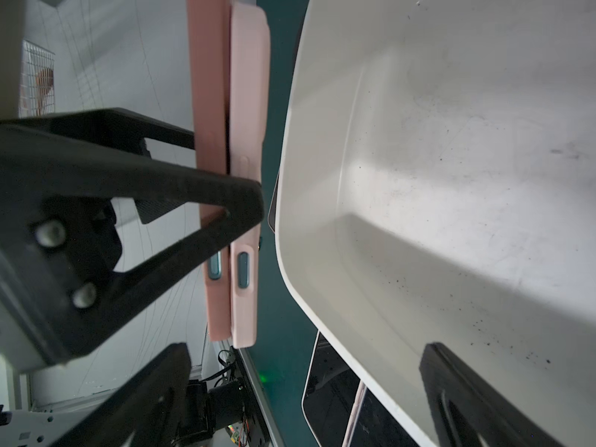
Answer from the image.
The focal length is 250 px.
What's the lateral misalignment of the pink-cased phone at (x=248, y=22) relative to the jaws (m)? Left 0.017 m
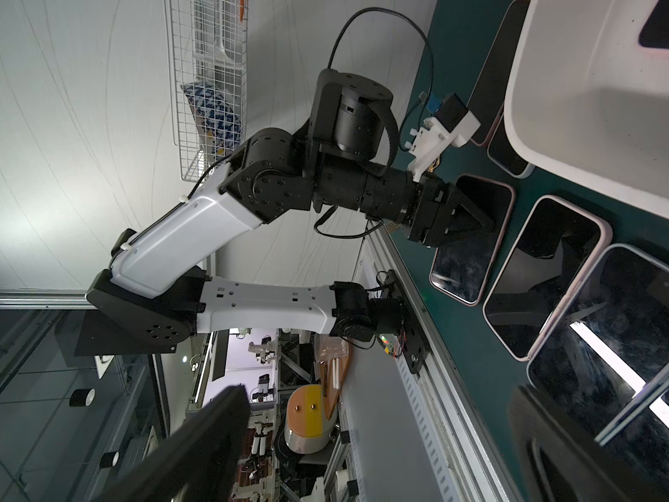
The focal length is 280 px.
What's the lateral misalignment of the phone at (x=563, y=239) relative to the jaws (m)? Right 0.177 m
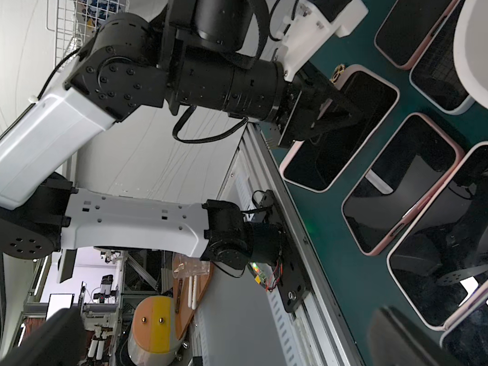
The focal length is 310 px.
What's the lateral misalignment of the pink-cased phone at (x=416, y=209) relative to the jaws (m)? Right 0.197 m
